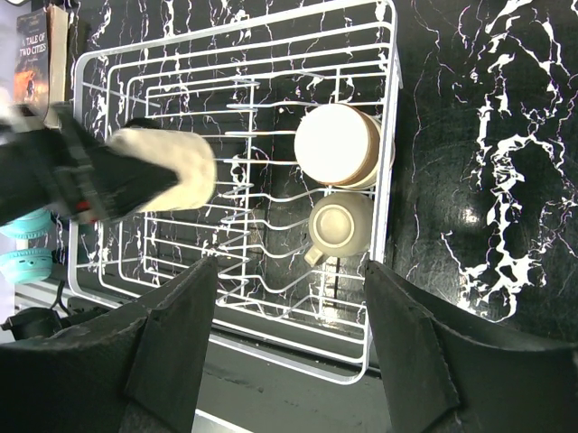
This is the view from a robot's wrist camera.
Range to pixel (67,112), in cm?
24.9cm
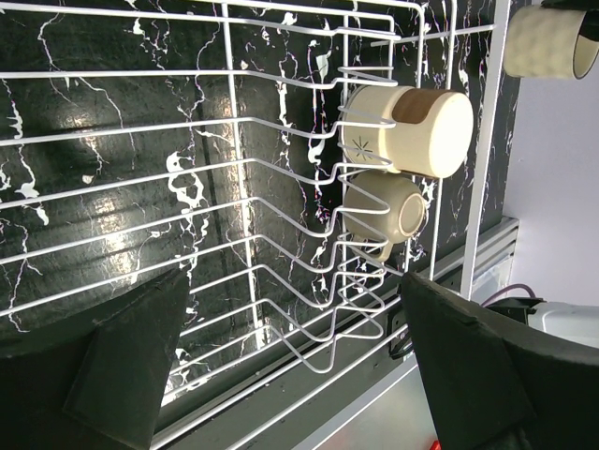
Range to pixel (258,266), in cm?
32.8cm
